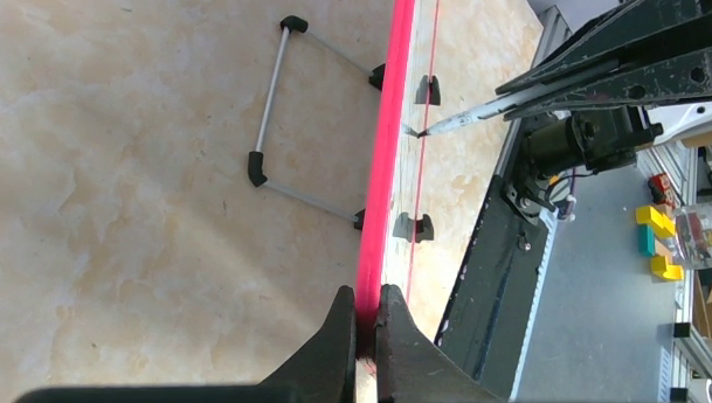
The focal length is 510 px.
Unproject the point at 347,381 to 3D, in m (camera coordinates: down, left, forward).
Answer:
(0.029, 0.001, 0.080)

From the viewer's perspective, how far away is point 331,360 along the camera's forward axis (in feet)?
0.287

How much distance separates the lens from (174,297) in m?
0.320

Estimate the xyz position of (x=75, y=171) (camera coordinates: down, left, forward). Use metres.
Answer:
(-0.017, 0.164, 0.301)

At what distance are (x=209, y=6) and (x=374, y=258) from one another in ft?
1.083

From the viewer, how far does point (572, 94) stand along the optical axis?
0.284 meters

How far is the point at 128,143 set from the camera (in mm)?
325

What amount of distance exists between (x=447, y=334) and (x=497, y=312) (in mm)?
86

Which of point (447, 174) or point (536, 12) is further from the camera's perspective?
point (536, 12)

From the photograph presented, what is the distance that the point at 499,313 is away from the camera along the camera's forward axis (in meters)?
0.531

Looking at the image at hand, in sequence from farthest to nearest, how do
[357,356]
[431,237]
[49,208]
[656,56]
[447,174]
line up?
[447,174]
[431,237]
[49,208]
[656,56]
[357,356]

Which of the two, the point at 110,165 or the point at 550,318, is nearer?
the point at 110,165

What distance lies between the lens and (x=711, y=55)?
0.226 metres

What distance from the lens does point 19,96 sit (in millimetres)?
293

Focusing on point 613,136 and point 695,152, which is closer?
point 613,136

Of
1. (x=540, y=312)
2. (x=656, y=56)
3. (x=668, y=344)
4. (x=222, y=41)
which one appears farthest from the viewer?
(x=668, y=344)

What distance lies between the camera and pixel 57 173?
0.295 meters

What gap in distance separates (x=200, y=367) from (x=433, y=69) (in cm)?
39.6

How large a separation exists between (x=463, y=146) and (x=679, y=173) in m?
0.737

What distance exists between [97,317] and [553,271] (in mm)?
521

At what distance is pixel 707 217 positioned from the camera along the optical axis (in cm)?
85.5

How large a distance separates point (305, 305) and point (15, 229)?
0.192 m

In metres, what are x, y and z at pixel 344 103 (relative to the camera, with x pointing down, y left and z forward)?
(-0.087, 0.010, 0.460)
